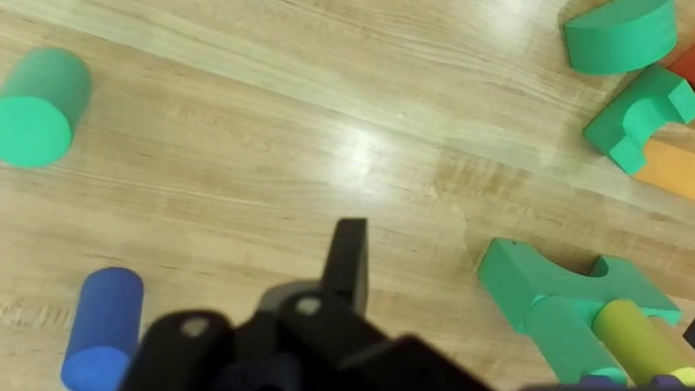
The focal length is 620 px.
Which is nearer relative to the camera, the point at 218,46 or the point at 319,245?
the point at 218,46

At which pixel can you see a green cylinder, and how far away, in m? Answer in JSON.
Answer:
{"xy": [29, 123], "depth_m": 0.305}

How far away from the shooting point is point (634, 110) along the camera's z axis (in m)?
0.440

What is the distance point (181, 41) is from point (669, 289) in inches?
19.53

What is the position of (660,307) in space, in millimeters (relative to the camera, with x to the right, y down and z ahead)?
(253, 91, 479)

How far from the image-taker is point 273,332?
11.4 centimetres

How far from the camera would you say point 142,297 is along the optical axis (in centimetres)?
44.1

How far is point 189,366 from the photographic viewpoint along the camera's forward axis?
100mm

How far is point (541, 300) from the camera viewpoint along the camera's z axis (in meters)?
0.437

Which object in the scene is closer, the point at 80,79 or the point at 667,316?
the point at 80,79

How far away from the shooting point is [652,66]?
44.5cm

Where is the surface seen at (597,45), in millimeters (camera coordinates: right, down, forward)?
(169, -101, 399)

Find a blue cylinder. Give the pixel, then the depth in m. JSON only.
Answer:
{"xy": [102, 331], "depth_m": 0.385}

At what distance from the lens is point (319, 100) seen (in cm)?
40.9

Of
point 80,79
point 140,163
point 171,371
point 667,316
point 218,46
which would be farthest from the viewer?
point 667,316

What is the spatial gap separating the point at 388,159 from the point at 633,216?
0.790 feet

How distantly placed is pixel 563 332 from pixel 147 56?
315mm

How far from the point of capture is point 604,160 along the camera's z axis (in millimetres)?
484

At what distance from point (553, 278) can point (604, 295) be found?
0.044 meters
